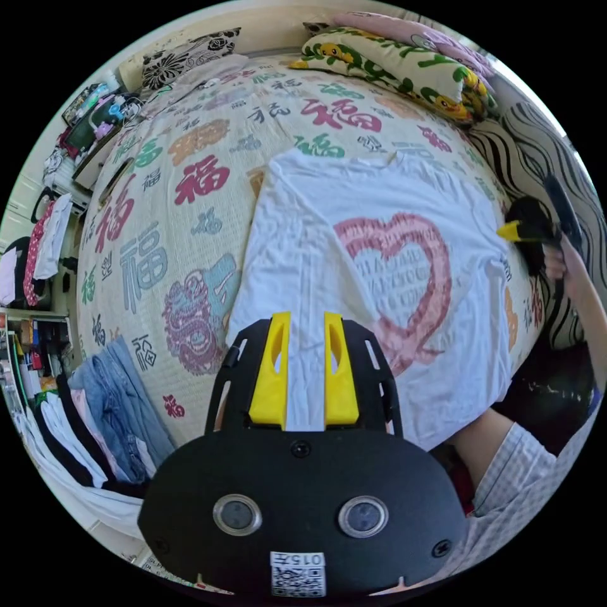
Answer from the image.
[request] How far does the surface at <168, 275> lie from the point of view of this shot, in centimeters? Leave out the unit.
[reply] 33.2
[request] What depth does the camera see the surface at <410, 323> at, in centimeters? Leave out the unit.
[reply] 34.1
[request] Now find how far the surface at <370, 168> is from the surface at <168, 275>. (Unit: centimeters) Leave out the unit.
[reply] 56.2
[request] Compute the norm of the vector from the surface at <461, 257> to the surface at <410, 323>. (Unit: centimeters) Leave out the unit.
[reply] 25.6
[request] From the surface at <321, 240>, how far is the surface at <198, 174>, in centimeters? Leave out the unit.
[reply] 39.9
